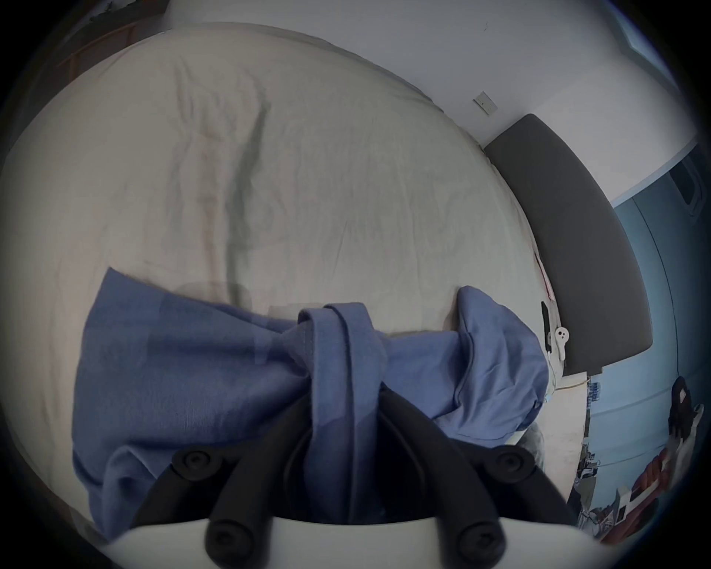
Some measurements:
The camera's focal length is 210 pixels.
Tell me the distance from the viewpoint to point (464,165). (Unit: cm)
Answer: It's 47.9 cm away.
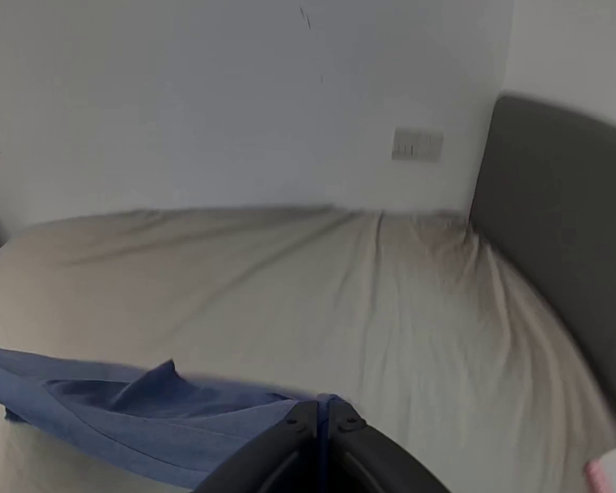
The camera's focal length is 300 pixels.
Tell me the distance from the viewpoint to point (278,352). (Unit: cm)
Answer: It's 52.2 cm away.
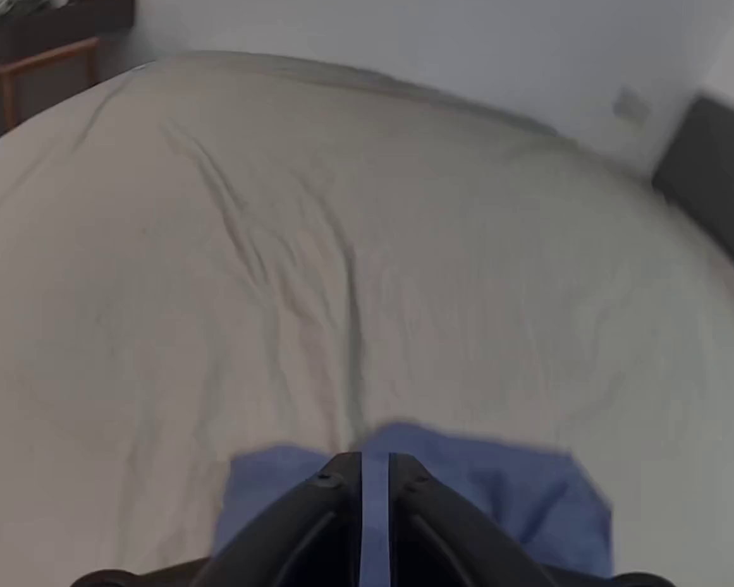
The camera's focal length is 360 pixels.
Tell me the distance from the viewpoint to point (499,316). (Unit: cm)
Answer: It's 32.8 cm away.
